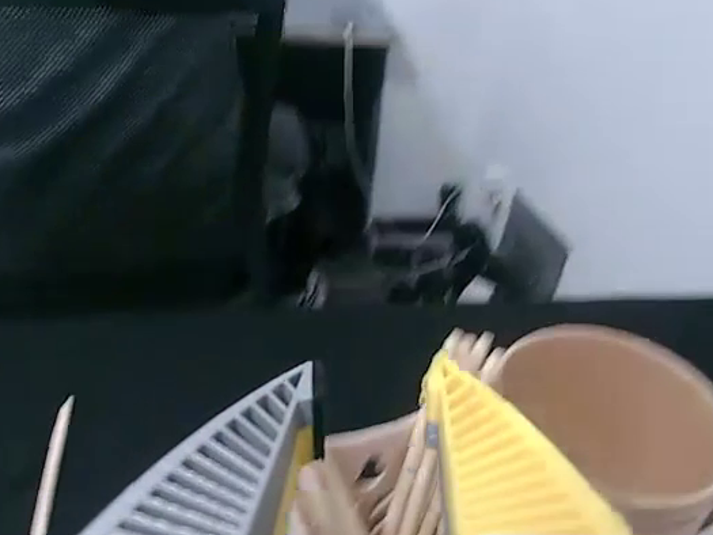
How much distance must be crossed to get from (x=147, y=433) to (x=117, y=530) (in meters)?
0.353

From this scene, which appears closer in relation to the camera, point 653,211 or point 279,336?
point 279,336

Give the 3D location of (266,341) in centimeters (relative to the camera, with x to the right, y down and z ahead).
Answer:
(-7.2, 5.9, 49.4)

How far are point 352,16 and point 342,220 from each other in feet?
1.692

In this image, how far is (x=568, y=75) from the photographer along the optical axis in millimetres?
1162

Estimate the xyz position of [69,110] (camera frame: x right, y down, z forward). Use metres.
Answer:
(-0.311, -0.170, 0.673)

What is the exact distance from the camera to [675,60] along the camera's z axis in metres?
0.918

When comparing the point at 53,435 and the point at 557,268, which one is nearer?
the point at 53,435

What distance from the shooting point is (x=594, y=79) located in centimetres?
109.3

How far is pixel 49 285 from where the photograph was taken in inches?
32.03

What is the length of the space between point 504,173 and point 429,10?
16.29 inches

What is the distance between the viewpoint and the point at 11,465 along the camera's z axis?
1.250 feet

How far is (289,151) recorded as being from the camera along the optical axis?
40.82 inches

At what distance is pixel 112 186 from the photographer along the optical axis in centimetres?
73.8

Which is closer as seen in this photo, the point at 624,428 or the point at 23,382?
the point at 624,428

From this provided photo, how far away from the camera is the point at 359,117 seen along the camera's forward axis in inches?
58.96

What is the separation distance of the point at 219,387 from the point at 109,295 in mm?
468
